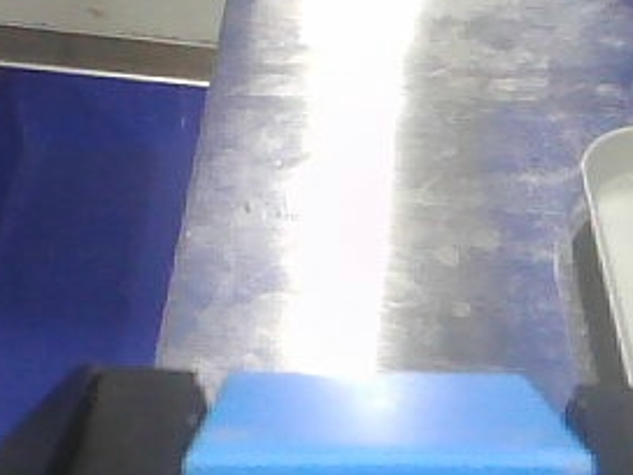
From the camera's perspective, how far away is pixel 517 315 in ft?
1.210

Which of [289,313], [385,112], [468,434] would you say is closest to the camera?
[468,434]

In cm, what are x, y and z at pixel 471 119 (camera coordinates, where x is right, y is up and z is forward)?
(6.0, 4.6, 44.7)

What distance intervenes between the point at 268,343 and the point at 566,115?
17.3cm

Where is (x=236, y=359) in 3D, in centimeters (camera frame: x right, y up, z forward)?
(-2.4, -3.6, 34.5)

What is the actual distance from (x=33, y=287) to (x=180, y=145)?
0.238 metres

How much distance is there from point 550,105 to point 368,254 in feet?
0.392

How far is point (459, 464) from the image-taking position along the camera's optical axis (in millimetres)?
91

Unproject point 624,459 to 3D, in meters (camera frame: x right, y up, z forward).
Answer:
(0.027, -0.019, 0.101)

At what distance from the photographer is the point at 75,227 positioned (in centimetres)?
117.8

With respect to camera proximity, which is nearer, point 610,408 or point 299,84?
point 610,408

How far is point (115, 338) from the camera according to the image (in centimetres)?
107.8

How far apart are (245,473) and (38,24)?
1.832 ft

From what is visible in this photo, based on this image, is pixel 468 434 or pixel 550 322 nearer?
pixel 468 434

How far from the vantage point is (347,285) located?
0.374m

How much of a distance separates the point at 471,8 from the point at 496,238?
0.500 feet

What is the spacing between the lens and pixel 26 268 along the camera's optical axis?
1134 millimetres

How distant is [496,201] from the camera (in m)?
0.411

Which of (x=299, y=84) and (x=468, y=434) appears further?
(x=299, y=84)

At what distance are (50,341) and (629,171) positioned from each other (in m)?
0.756

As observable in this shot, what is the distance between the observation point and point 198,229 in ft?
1.272

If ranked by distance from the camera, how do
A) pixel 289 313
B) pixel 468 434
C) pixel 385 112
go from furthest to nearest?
1. pixel 385 112
2. pixel 289 313
3. pixel 468 434

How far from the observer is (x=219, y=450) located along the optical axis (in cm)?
9.3
